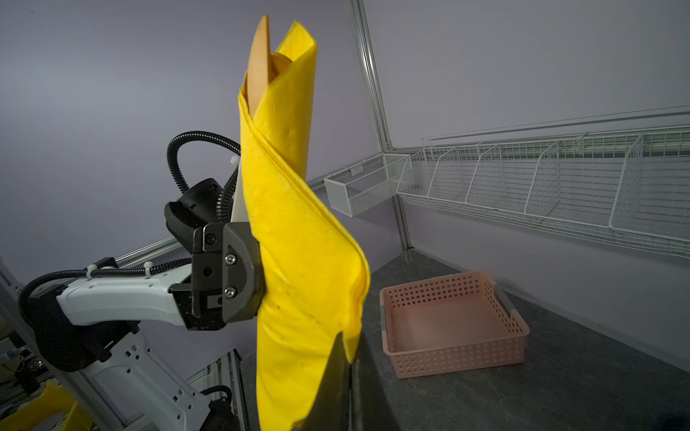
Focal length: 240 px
Give the vertical distance between the gripper's pointing direction and the utensils at (260, 67) in the hand-mounted camera view. Answer in m.
=> Up 0.091 m
How far is it, along the gripper's heading, from the fingertips to the utensils at (260, 67) (m)?
=> About 0.069 m
Compared with the jaws, is the utensils at (260, 67) on the left or the right?
=> Left
